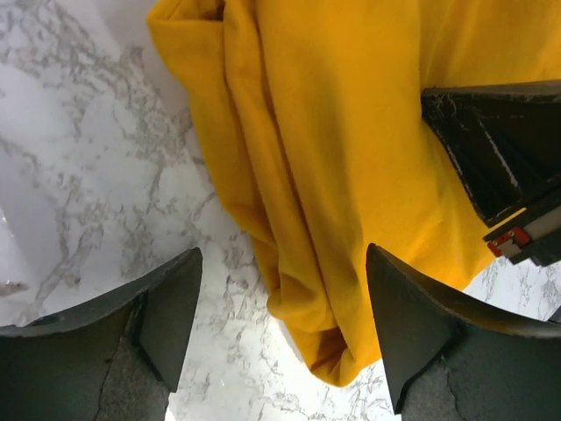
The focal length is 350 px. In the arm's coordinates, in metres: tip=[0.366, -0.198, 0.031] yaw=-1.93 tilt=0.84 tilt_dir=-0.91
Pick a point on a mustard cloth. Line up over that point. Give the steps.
Mustard cloth: at (328, 166)
Where the gripper would land: (281, 254)
Gap right in the image ≈ 0.009 m
Gap up in the image ≈ 0.038 m
Image right, in the arm's axes = (cos(yaw), sin(yaw)) = (cos(-1.93), sin(-1.93)) = (-0.352, -0.936)
Image up, in the arm's axes = (-sin(yaw), cos(yaw)) = (0.936, -0.352)
Move = gap right × image right + gap up × image up = 0.009 × (-0.352, -0.936) + 0.038 × (0.936, -0.352) = (0.032, -0.022) m
New position = tip + move = (0.366, -0.198) + (0.032, -0.022) = (0.398, -0.220) m
Distance to move = √(0.032² + (-0.022)²) = 0.039 m
Lined up already (within 0.02 m)? 0.039 ≥ 0.02, so no
